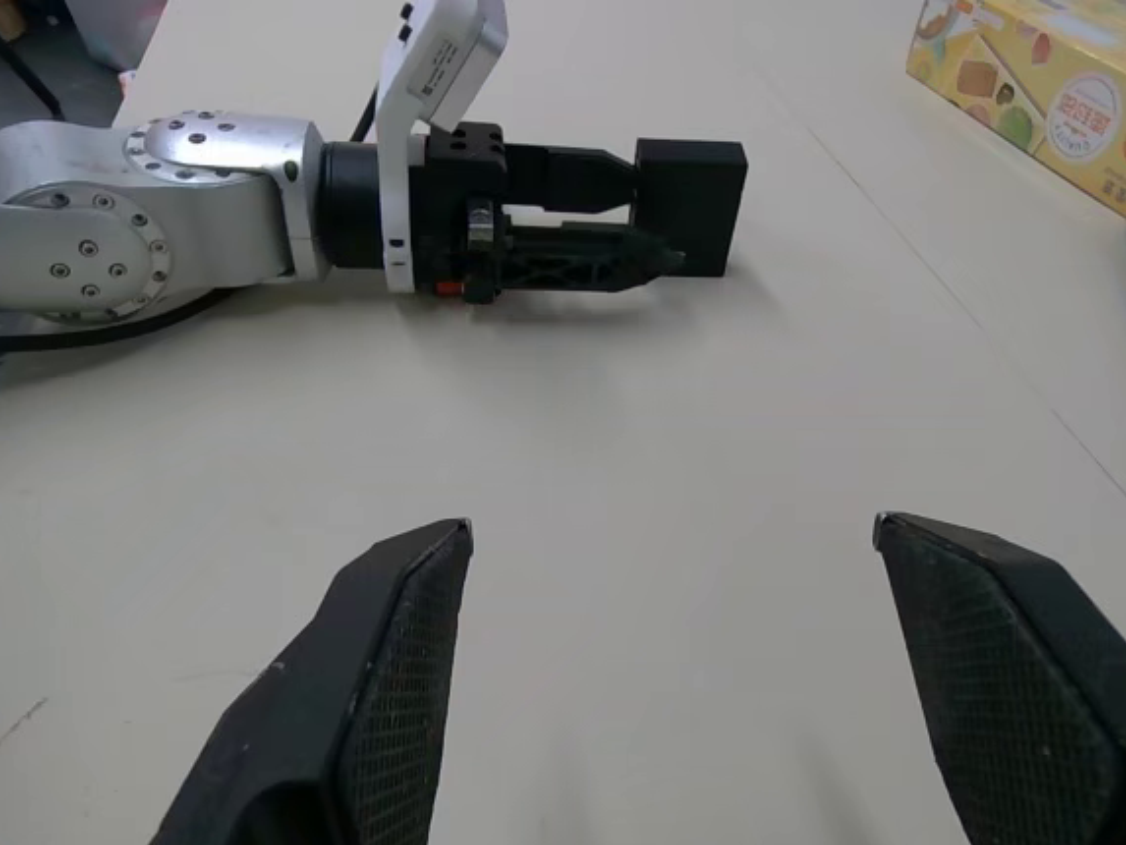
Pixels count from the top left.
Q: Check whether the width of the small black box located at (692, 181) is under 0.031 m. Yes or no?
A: no
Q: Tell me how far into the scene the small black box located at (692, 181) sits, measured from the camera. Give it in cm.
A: 30.4 cm
